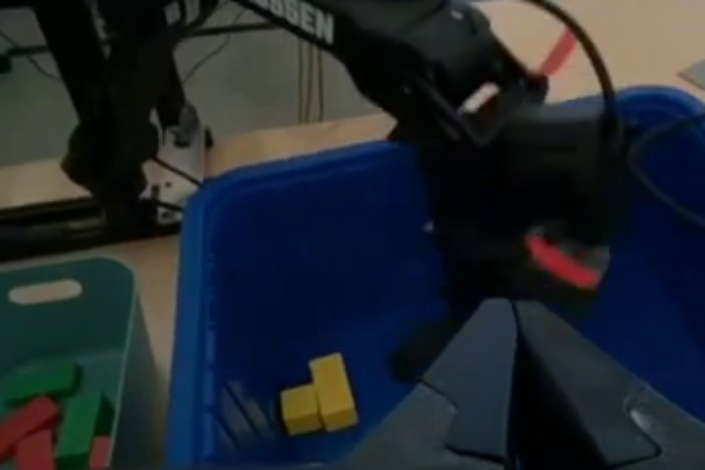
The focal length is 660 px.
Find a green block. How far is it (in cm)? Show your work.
Pixel: (51, 379)
Endpoints: (0, 390), (80, 377)
Size in the image = √((80 − 0)² + (390 − 377)²) = 81 px
Actual size ≈ 7.3 cm
Distance = focal length × actual size ÷ size in the image = 660 × 7.3 ÷ 81 = 59.5 cm
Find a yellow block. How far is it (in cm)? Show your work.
Pixel: (332, 385)
Endpoints: (324, 356), (342, 427)
Size in the image = √((342 − 324)² + (427 − 356)²) = 73 px
Actual size ≈ 6.5 cm
Distance = focal length × actual size ÷ size in the image = 660 × 6.5 ÷ 73 = 58.8 cm
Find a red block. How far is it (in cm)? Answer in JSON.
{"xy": [37, 416], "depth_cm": 57.8}
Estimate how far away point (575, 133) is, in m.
0.37
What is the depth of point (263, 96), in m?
2.40
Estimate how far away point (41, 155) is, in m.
2.02
